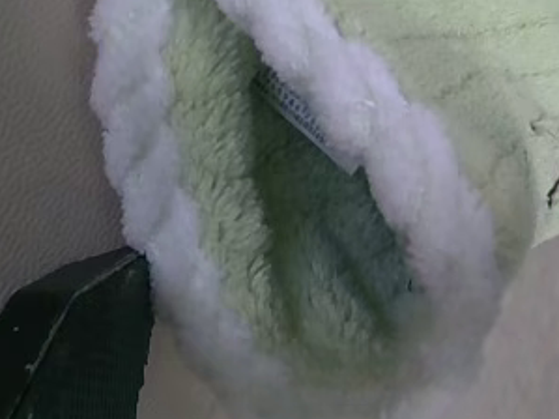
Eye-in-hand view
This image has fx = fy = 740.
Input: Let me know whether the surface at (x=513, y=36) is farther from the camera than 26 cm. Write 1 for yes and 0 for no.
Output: 0
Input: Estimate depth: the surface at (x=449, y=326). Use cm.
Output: 9.4 cm
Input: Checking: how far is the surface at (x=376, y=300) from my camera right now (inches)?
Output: 3.9 in
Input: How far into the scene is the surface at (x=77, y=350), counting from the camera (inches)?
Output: 3.0 in
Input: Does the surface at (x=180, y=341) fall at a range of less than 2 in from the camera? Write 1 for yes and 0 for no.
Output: 0
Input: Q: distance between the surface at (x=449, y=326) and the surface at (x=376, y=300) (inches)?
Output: 0.4 in
